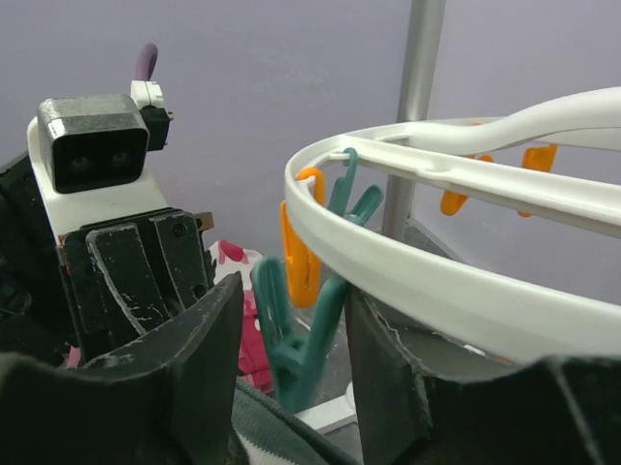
[INFO] lens-to-point at (467,55) distance: 28 inches
[INFO] lens-to-point at (505,199) distance: 6 inches
[INFO] lens-to-point at (44,311) distance: 11 inches
[INFO] lens-to-point at (215,173) distance: 29 inches
